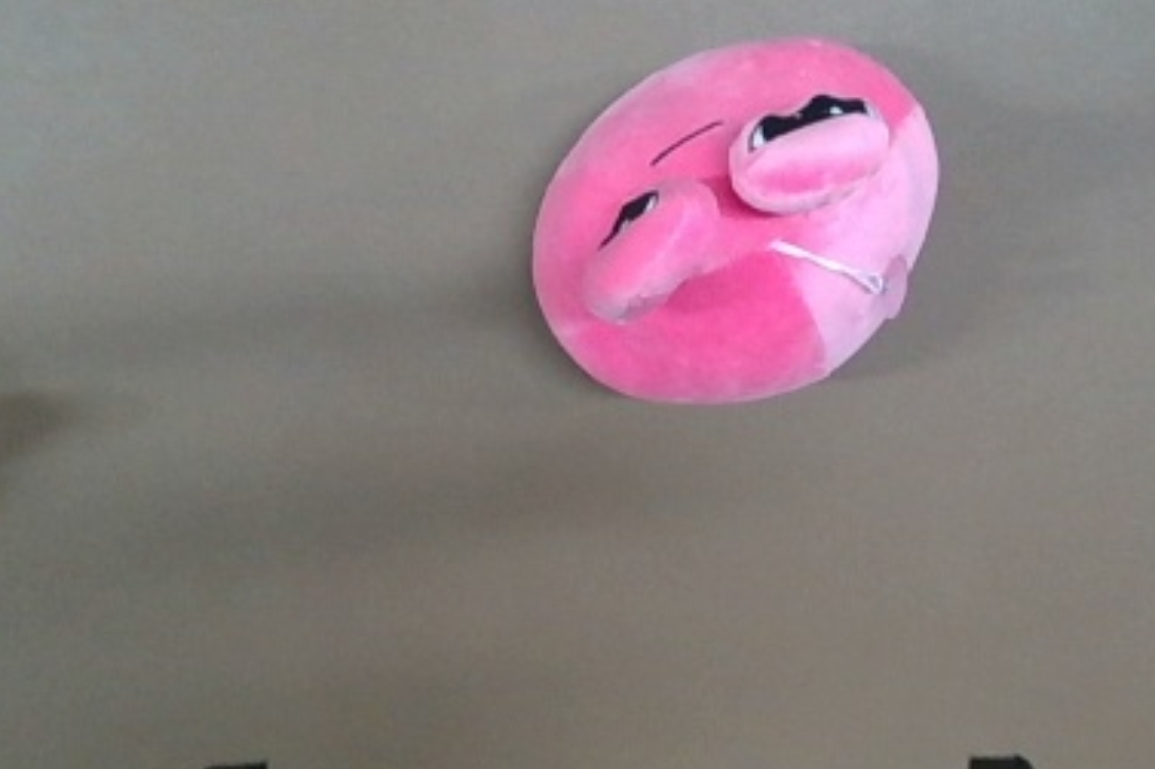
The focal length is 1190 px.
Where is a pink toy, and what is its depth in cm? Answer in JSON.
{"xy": [736, 219], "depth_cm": 44.7}
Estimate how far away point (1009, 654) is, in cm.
65.6
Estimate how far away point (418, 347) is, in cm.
62.5
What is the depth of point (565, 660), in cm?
66.4
